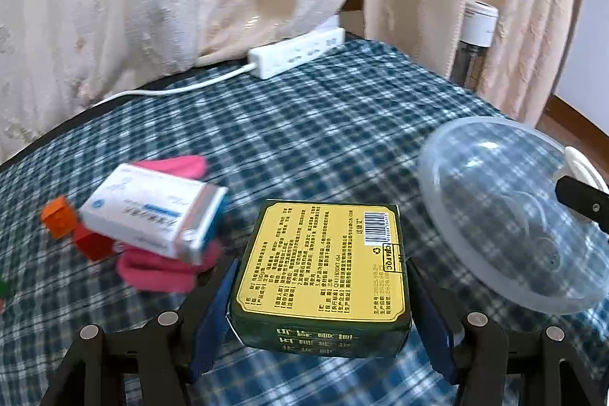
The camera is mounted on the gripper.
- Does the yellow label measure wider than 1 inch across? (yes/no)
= yes
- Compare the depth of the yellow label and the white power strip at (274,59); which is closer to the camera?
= yellow label
